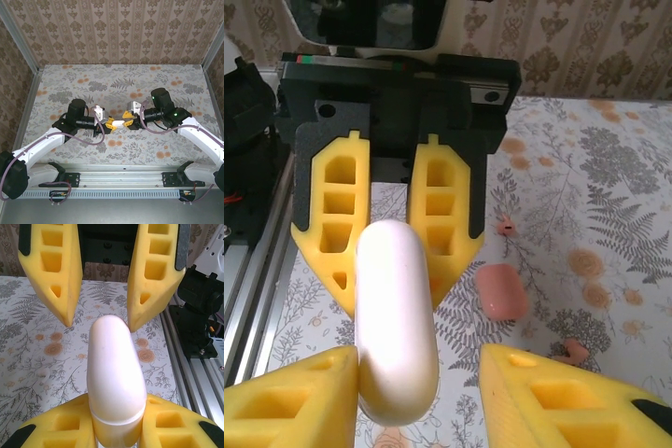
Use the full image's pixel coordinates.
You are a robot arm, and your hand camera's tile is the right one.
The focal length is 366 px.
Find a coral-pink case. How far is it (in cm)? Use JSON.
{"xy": [501, 290], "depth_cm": 35.6}
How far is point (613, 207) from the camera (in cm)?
46.5
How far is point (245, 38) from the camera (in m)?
0.64
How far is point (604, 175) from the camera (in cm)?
50.7
